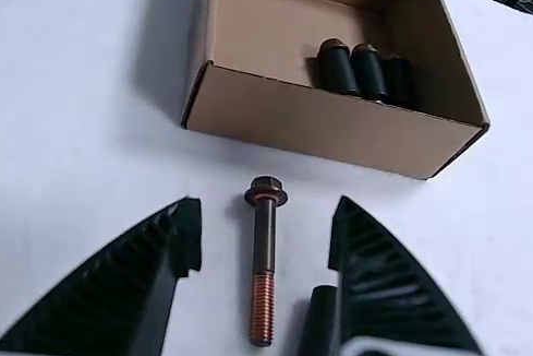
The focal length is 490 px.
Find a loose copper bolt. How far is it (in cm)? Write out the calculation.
Pixel: (263, 267)
Opposite edges: (265, 176), (265, 346)
Size in pixels = 346 - 176 = 170 px
Real size ~ 7.6 cm
Distance = focal length * real size / size in pixels = 490 * 7.6 / 170 = 21.9 cm
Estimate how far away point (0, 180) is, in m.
0.219
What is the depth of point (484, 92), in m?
0.361
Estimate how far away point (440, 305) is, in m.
0.088
